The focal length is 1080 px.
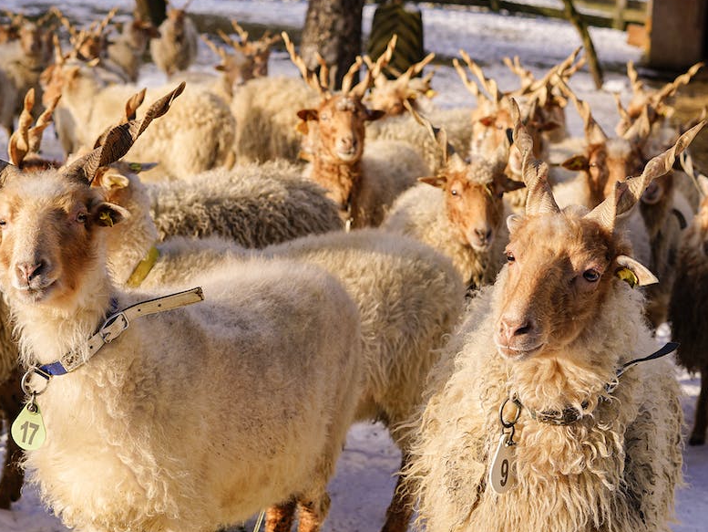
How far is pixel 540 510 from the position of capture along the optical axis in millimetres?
3708

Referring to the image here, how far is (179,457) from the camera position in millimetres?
3676

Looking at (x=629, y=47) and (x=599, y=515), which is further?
(x=629, y=47)

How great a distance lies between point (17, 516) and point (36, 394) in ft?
6.85

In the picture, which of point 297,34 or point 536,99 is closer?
point 536,99

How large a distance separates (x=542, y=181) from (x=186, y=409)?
1.47 meters

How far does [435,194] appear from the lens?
702cm

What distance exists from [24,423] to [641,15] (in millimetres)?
25620

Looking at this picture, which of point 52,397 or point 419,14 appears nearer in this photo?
point 52,397

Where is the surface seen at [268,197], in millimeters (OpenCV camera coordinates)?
(-535, -426, 6732)

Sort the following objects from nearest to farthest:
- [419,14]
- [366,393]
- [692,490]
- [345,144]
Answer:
[366,393]
[692,490]
[345,144]
[419,14]

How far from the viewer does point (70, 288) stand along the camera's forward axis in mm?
3450

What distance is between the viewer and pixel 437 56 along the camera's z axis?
2089 centimetres

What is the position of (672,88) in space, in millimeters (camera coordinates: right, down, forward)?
(2647, -1467, 9261)

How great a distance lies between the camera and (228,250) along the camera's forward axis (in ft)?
17.3

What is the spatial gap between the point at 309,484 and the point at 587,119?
421 centimetres

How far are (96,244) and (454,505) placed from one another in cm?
160

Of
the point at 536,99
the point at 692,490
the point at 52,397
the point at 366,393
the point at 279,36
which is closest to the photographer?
the point at 52,397

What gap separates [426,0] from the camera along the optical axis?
27.3 metres

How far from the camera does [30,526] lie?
209 inches

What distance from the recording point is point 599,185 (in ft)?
24.7

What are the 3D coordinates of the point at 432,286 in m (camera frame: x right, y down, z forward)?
(0.39, 0.10, 5.44)

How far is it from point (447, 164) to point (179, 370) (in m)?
3.22
